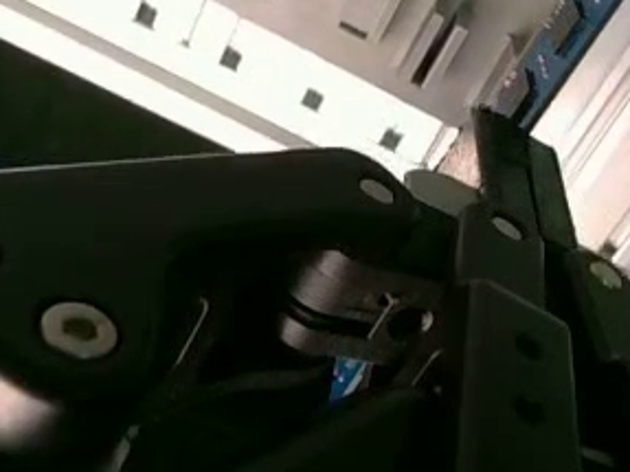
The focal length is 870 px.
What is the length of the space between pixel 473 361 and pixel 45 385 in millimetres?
41

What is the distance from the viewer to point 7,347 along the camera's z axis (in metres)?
0.073

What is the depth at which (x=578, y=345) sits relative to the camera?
0.370 ft

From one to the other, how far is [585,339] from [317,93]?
298 mm

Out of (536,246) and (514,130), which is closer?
(536,246)

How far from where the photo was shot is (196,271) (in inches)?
3.78

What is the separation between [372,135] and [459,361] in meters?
0.316

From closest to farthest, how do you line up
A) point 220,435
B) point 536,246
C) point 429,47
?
point 220,435 → point 536,246 → point 429,47

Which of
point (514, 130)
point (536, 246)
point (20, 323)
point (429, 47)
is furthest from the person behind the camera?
point (429, 47)

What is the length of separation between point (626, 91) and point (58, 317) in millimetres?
336

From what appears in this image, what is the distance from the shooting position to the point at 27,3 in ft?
1.326

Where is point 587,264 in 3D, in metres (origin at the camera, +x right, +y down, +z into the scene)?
(0.041, 0.004, 0.127)

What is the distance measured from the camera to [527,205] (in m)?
0.138

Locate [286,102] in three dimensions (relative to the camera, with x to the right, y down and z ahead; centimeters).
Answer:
(-1.2, -6.1, 40.0)

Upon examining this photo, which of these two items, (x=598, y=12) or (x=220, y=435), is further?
(x=598, y=12)

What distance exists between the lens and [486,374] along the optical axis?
0.088m

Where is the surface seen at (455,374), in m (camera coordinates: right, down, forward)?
(0.015, 0.014, 0.089)

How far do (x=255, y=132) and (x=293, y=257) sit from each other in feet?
0.997

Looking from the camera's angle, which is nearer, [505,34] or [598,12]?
[598,12]

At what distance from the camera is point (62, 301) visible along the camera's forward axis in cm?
7.9

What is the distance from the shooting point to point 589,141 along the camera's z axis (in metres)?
0.381

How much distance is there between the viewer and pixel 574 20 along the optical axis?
0.160m
